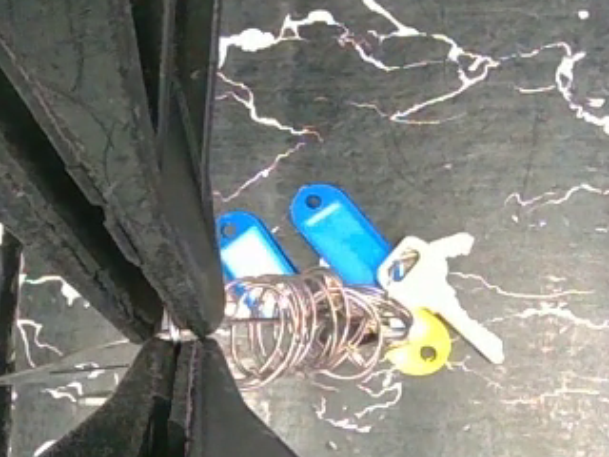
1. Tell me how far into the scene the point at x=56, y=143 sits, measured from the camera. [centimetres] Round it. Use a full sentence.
The z-distance from the camera to the point at x=56, y=143 is 11 cm.
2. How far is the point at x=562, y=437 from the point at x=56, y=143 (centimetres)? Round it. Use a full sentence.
Measured in 3D, the distance from the point at x=562, y=437 to the point at x=56, y=143 is 23 cm.
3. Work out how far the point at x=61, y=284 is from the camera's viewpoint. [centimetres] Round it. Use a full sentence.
In camera coordinates, the point at x=61, y=284 has a depth of 31 cm.
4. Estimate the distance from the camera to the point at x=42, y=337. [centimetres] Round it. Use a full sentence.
From the viewpoint of this photo, the point at x=42, y=337 is 31 cm away.
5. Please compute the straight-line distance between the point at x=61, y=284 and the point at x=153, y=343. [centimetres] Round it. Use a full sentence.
The direct distance between the point at x=61, y=284 and the point at x=153, y=343 works out to 19 cm.
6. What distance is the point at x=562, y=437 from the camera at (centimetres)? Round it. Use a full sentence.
The distance between the lens and the point at x=562, y=437 is 29 cm.
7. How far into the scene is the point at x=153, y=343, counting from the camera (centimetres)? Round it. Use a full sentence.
From the lens, the point at x=153, y=343 is about 13 cm away.
